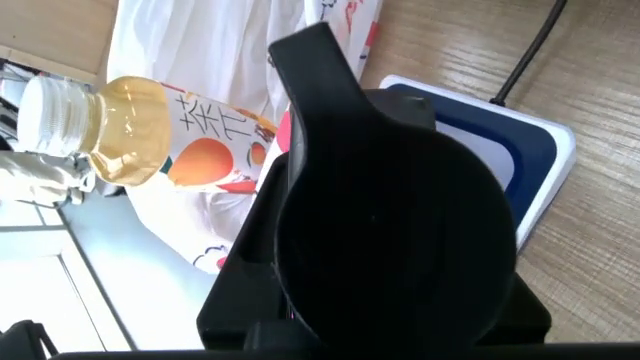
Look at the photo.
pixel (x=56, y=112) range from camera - 16.3 cm.
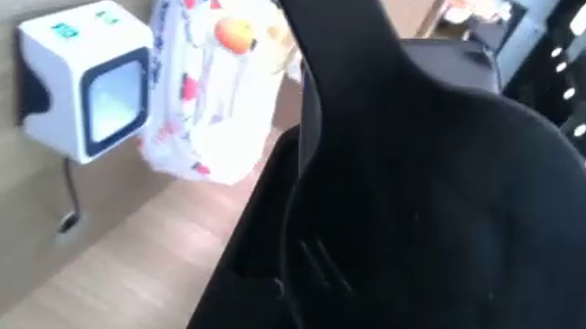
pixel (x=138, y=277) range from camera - 67.3 cm.
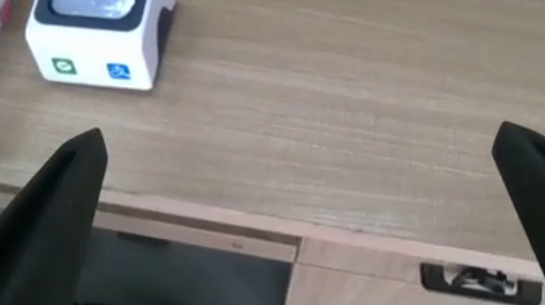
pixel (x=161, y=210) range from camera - 39.4 cm.
